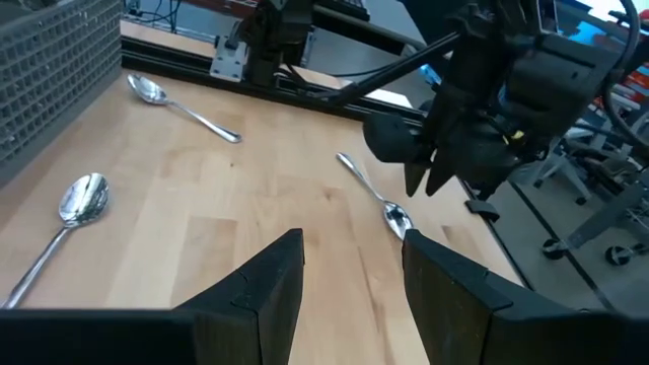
### How far would I have to move to get from the spot at column 117, row 66 to the spoon seen at column 372, row 193 in a straight line? Tell me briefly. If something is missing from the image, reply NOT_FOUND.
40.3 centimeters

### Is the separation between the spot at column 392, row 71 and the camera under 100 centimeters?
yes

